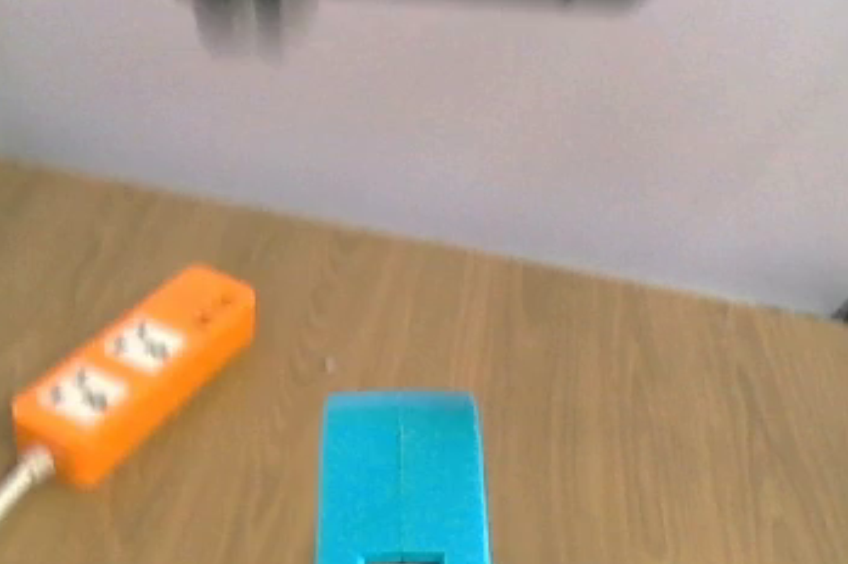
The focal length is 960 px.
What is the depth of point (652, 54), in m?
0.663
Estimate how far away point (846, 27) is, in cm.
63.6
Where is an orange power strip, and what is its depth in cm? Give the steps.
Pixel: (127, 382)
Edges: (103, 332), (173, 409)
Apparent size = sqrt((173 - 103)^2 + (409 - 332)^2) = 104 px
Physical size: about 5.8 cm
Distance = focal length * physical size / apparent size = 960 * 5.8 / 104 = 53.5 cm
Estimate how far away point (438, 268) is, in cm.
68.3
